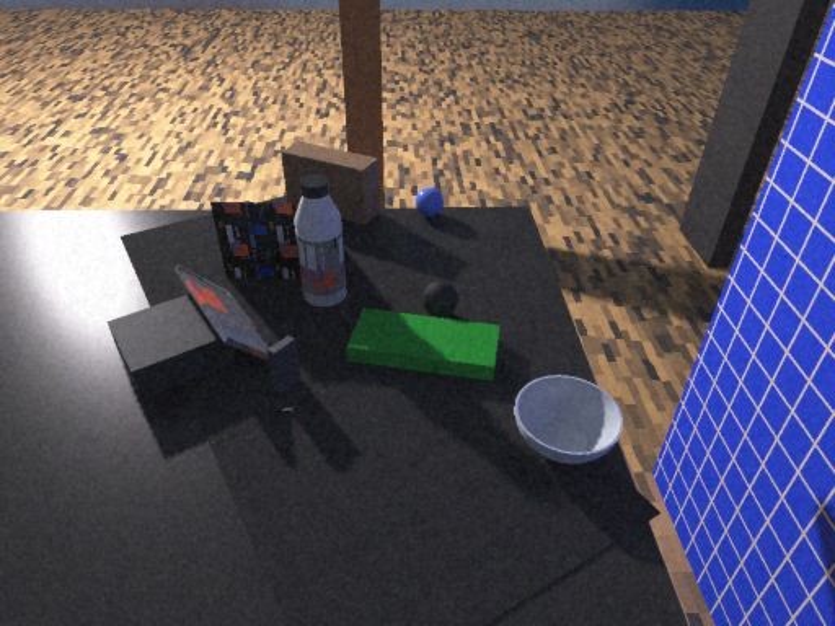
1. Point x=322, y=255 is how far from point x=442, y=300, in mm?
137
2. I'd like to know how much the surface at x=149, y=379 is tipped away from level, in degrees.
90
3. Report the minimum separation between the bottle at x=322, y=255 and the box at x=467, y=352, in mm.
45
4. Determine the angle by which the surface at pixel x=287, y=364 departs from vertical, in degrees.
0
